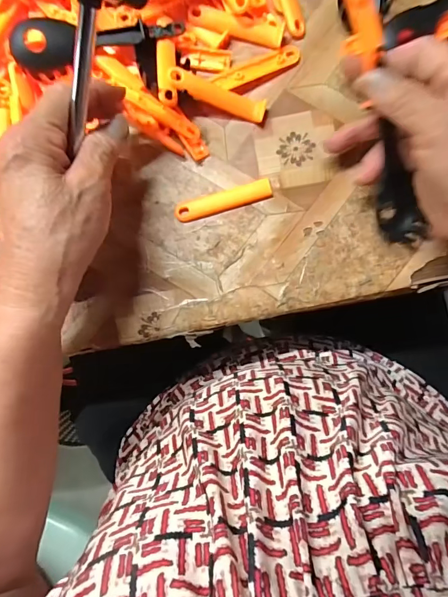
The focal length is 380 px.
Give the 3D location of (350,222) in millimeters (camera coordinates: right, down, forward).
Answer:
(98, -59, 297)

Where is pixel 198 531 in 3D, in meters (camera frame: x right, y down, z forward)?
(-0.013, 0.120, 0.198)

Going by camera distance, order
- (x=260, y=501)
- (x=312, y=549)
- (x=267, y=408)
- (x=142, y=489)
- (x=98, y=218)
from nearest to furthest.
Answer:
(x=312, y=549) → (x=260, y=501) → (x=98, y=218) → (x=142, y=489) → (x=267, y=408)

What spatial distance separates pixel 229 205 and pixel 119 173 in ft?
0.297

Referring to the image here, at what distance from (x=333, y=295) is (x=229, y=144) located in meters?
0.144

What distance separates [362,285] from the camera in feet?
0.968

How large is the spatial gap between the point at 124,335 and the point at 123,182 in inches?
4.71

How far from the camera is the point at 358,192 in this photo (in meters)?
0.296

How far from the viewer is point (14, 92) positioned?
0.950 ft

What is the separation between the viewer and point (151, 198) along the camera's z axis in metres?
0.303

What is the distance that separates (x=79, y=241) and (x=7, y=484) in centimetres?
14.9

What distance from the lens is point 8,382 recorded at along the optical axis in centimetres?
21.7

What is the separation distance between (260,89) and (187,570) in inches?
12.54

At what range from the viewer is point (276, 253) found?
297 millimetres

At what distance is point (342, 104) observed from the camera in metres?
0.297

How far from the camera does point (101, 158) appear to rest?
232mm

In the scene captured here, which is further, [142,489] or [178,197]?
[178,197]

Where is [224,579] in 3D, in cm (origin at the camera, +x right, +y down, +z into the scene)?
(0.0, 12.3, 16.8)

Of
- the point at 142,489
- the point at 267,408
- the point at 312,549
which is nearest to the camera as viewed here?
the point at 312,549

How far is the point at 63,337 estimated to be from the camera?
297 millimetres

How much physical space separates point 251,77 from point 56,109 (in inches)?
6.05

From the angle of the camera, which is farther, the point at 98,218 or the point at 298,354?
the point at 298,354

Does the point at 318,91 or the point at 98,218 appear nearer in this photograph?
the point at 98,218
